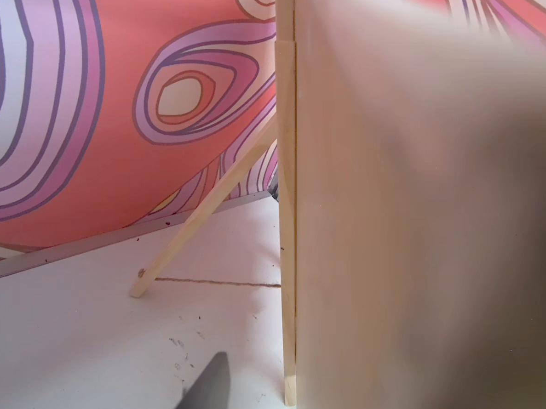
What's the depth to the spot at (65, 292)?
Depth: 37.0 centimetres.

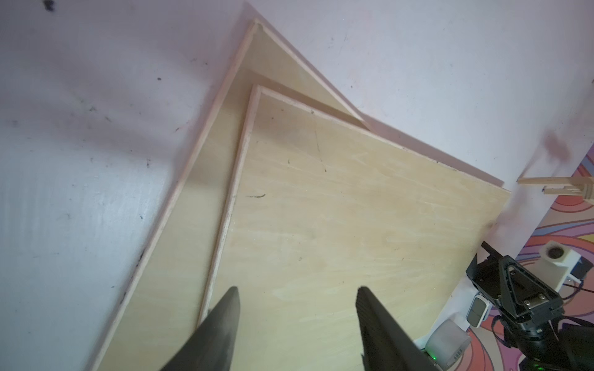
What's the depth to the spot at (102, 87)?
Depth: 9.5 centimetres.

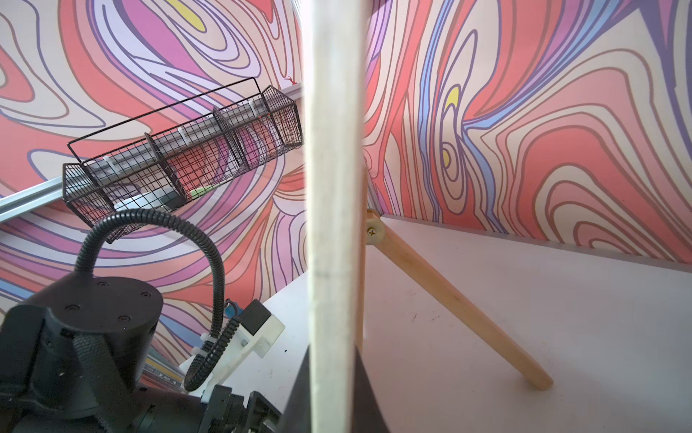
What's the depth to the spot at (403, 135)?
Depth: 55.9 centimetres.

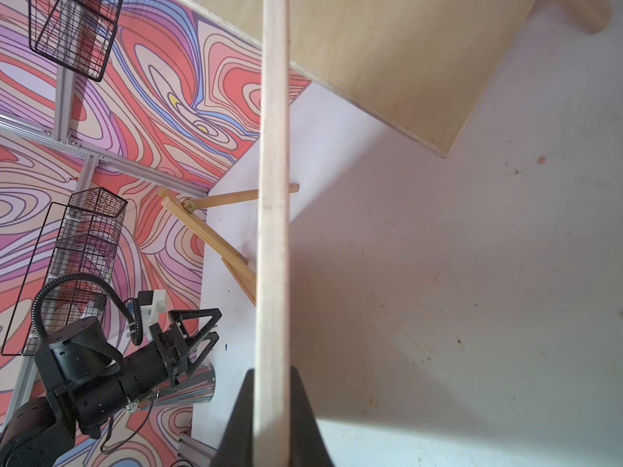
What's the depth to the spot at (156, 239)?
Depth: 79.9 centimetres.

